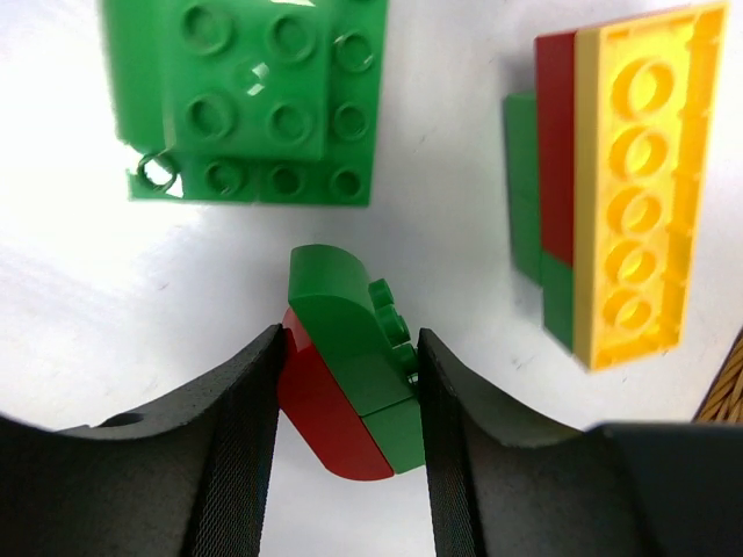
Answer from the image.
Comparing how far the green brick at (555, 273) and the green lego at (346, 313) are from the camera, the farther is the green brick.
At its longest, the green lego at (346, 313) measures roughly 5.6 cm.
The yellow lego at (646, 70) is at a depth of 10.8 cm.
